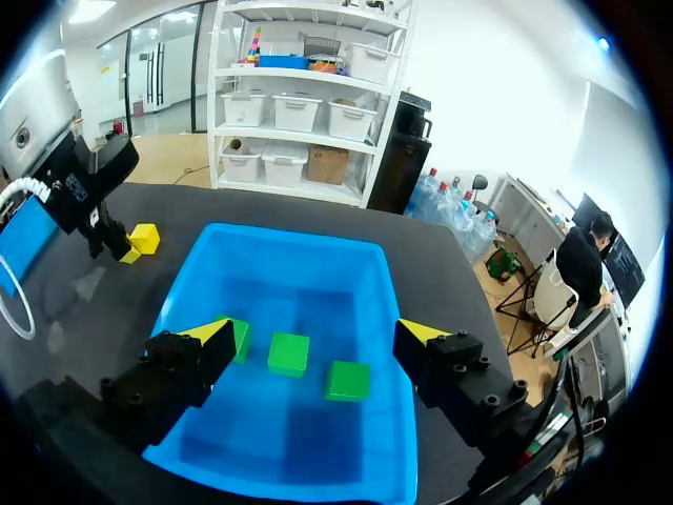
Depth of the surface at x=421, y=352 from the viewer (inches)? Around 3.4 in.
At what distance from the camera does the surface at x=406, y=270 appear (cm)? Around 29.3 cm.
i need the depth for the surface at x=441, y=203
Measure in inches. The depth is 51.2 in.
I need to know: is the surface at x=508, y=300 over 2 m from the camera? No.
